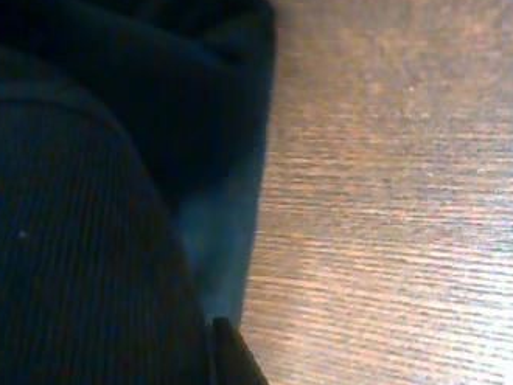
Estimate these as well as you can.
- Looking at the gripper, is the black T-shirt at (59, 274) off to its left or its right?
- left
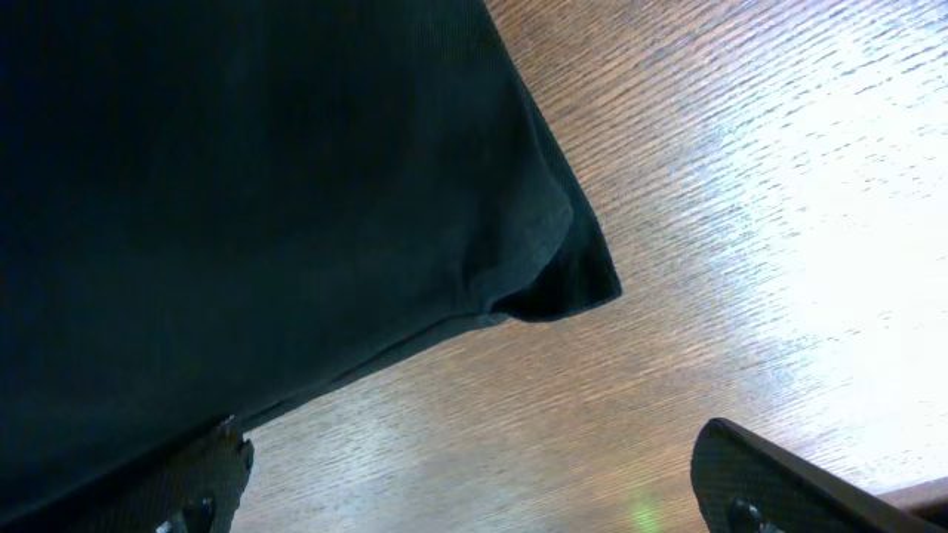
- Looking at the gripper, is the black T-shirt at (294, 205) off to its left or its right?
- left
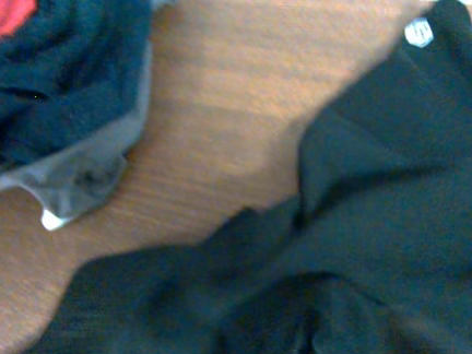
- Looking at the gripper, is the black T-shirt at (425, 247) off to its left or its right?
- right
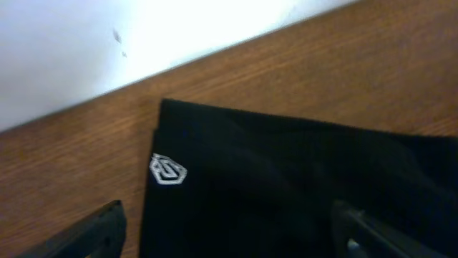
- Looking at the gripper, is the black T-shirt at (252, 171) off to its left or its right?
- right
